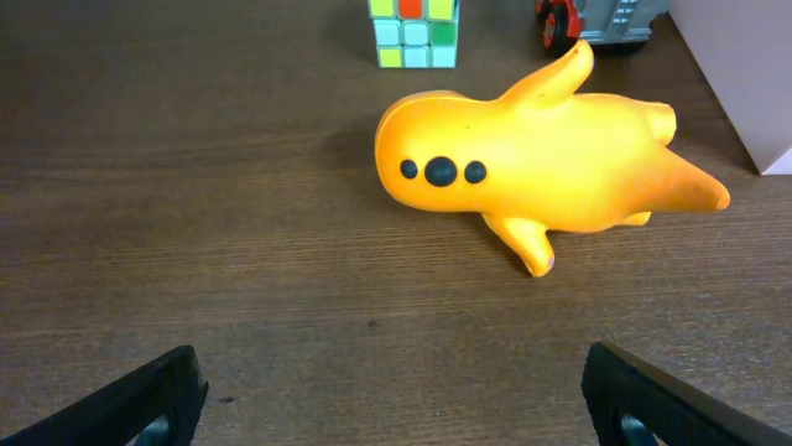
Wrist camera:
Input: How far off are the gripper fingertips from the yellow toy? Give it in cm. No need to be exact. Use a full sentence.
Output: Distance from the claw tips to the yellow toy is estimated at 12cm.
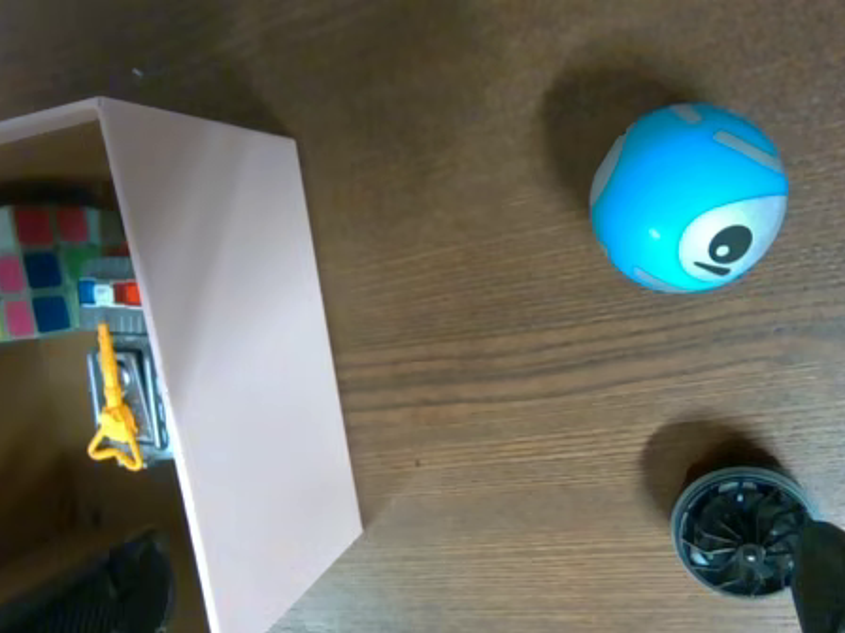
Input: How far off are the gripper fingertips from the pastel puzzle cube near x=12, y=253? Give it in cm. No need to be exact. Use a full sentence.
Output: Distance from the claw tips to the pastel puzzle cube near x=12, y=253 is estimated at 26cm.
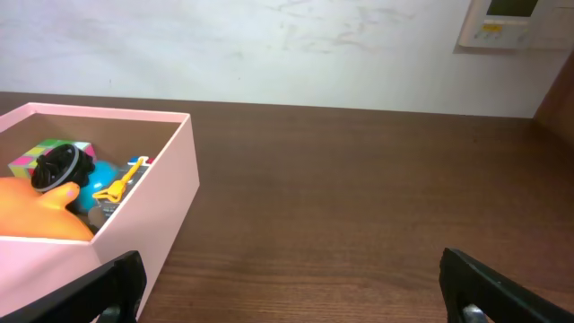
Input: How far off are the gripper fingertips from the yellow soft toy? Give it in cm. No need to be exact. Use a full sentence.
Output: Distance from the claw tips to the yellow soft toy is estimated at 25cm.
